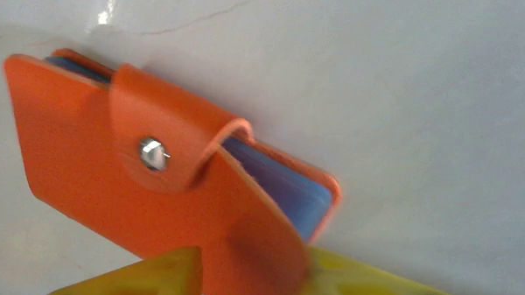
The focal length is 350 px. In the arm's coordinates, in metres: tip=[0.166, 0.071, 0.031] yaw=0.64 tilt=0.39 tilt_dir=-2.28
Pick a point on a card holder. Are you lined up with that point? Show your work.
Card holder: pixel (228, 195)
Where the gripper would land: (248, 261)
Gap right in the picture ≈ -0.007 m
Gap up in the picture ≈ 0.021 m
Picture right, in the arm's axes = (cos(yaw), sin(yaw)) = (cos(0.64), sin(0.64)) = (0.802, 0.597)
Picture up, in the arm's axes = (-sin(yaw), cos(yaw)) = (-0.597, 0.802)
Move = gap right × picture right + gap up × picture up = -0.007 × (0.802, 0.597) + 0.021 × (-0.597, 0.802) = (-0.018, 0.013) m
Target = tip + move = (0.166, 0.071) + (-0.018, 0.013) = (0.148, 0.084) m
Distance to move = √((-0.018)² + 0.013²) = 0.022 m
Lined up (within 0.02 m)? 0.022 ≥ 0.02, so no
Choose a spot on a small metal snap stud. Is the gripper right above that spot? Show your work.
Small metal snap stud: pixel (154, 156)
Where the gripper would land: (248, 261)
Gap right in the picture ≈ -0.026 m
Gap up in the picture ≈ 0.029 m
Picture right, in the arm's axes = (cos(yaw), sin(yaw)) = (cos(0.64), sin(0.64)) = (0.802, 0.597)
Picture up, in the arm's axes = (-sin(yaw), cos(yaw)) = (-0.597, 0.802)
Move = gap right × picture right + gap up × picture up = -0.026 × (0.802, 0.597) + 0.029 × (-0.597, 0.802) = (-0.038, 0.008) m
Target = tip + move = (0.166, 0.071) + (-0.038, 0.008) = (0.128, 0.079) m
Distance to move = √((-0.038)² + 0.008²) = 0.039 m
Lined up (within 0.02 m)? 0.039 ≥ 0.02, so no
